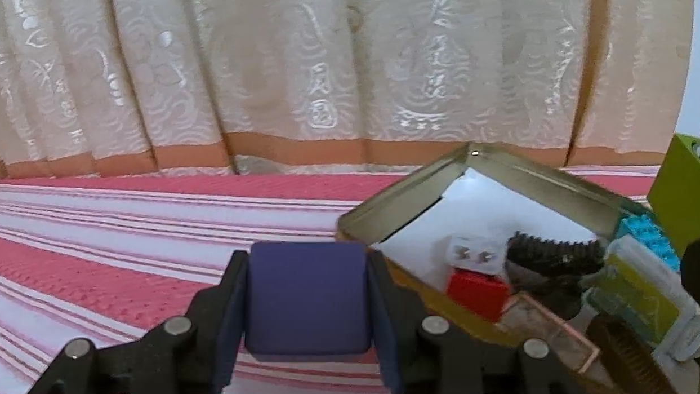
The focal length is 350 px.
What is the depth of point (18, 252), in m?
0.261
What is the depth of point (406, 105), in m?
0.344
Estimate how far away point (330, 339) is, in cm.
9.4
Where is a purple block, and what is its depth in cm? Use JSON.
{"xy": [308, 305], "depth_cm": 10.0}
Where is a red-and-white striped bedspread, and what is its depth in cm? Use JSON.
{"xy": [33, 265], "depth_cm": 24.6}
